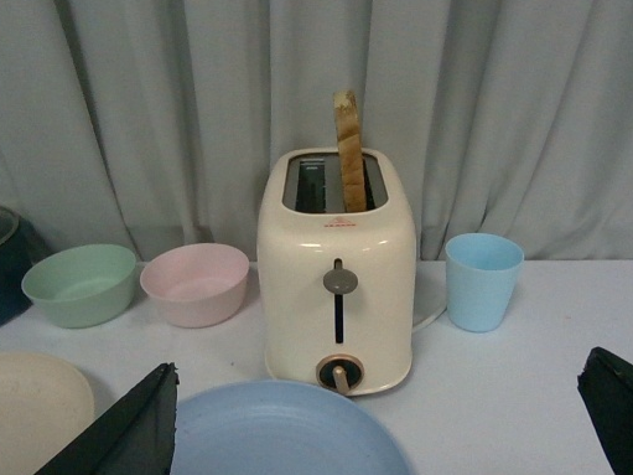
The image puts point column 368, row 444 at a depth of 36.9 centimeters.
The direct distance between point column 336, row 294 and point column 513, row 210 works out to 30.4 centimeters.
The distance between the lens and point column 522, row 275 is 59.5 centimeters.
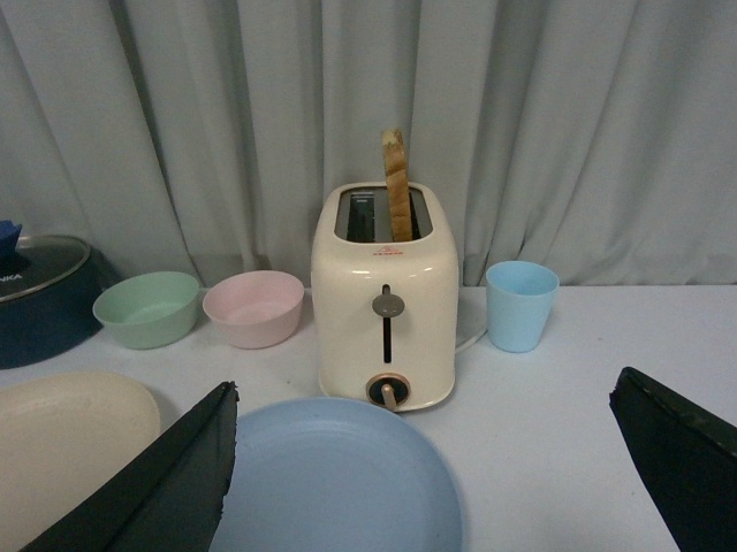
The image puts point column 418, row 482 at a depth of 36.0 centimeters.
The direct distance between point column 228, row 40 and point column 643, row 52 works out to 41.6 centimeters.
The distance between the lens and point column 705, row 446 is 7.3 centimeters.
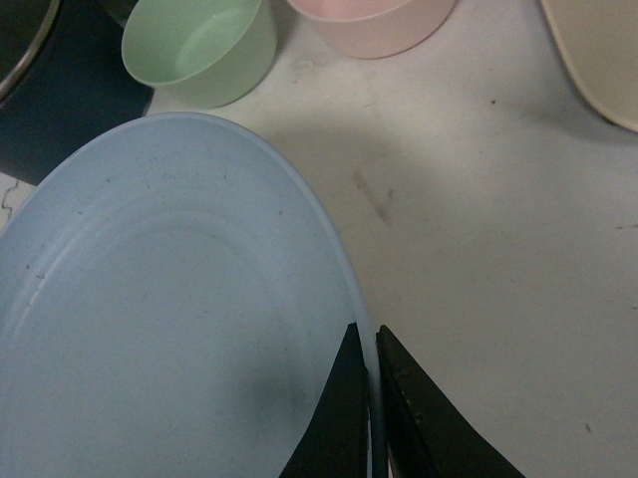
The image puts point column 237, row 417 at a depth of 12.8 centimeters.
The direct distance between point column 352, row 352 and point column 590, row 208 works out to 16.1 centimeters.
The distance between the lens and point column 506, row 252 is 19.3 centimeters.
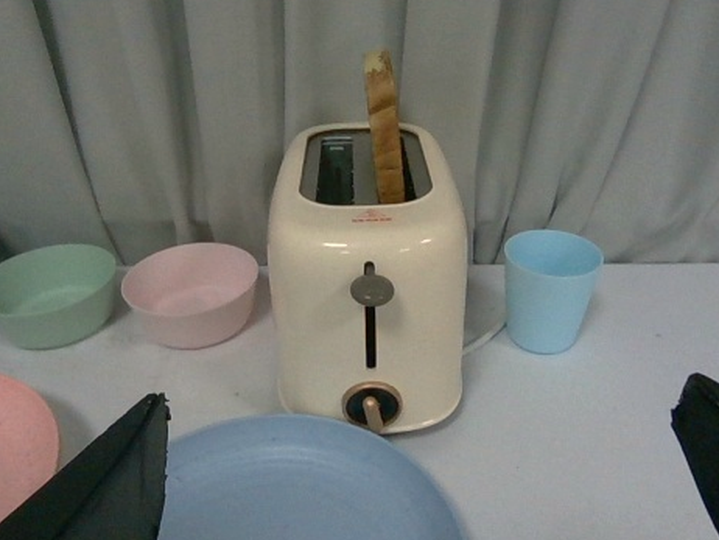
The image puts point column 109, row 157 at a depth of 55.6 centimeters.
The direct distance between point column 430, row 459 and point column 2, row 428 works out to 30.1 centimeters.
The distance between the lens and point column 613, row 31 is 47.5 centimeters.
